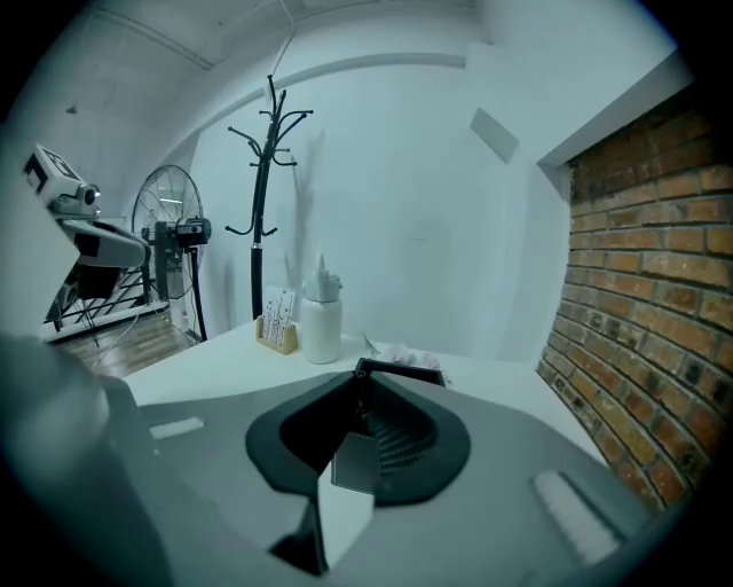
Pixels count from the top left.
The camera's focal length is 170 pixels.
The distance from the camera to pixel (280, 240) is 85.1 cm.
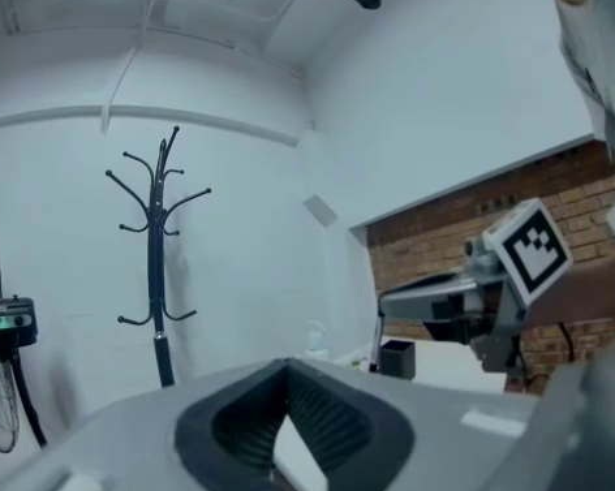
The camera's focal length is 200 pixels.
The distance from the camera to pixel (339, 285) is 121.8 cm.
